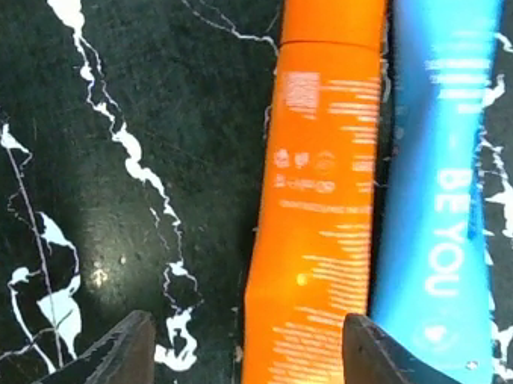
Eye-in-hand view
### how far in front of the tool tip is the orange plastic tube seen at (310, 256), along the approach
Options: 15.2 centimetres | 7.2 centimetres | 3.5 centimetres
3.5 centimetres

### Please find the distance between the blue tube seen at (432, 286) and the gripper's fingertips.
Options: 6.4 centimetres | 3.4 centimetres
6.4 centimetres

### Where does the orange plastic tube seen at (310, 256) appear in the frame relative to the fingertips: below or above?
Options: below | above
above

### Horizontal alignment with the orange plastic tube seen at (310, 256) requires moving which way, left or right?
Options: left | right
right

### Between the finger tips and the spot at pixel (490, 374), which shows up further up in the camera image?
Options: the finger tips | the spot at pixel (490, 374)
the finger tips

